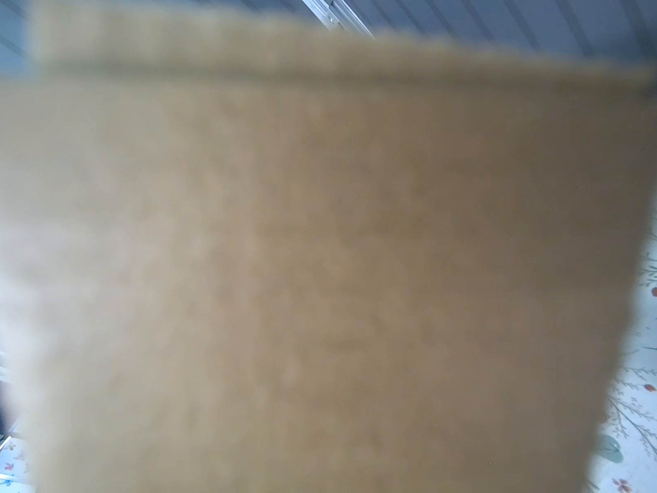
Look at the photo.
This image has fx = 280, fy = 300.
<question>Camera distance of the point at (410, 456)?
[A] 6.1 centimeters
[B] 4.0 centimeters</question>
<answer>A</answer>
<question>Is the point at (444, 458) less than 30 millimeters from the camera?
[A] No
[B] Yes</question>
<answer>A</answer>
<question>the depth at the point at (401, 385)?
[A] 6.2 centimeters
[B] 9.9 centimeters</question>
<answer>A</answer>
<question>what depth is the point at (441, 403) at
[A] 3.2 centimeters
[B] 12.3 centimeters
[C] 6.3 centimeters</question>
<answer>C</answer>
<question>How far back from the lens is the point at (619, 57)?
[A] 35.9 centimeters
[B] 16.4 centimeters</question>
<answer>A</answer>
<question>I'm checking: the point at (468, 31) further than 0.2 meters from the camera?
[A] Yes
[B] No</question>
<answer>A</answer>
